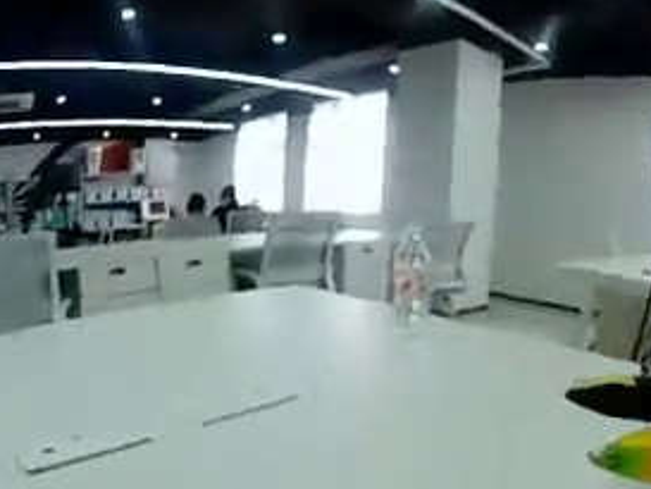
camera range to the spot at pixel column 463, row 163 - 4.3 m.
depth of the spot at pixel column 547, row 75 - 4.7 m.
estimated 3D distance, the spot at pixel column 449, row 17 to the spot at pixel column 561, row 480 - 4.2 m.
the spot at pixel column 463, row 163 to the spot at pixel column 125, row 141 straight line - 4.4 m.
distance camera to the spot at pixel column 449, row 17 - 3.9 m.
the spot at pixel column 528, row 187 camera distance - 4.9 m.
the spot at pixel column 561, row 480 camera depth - 0.3 m.
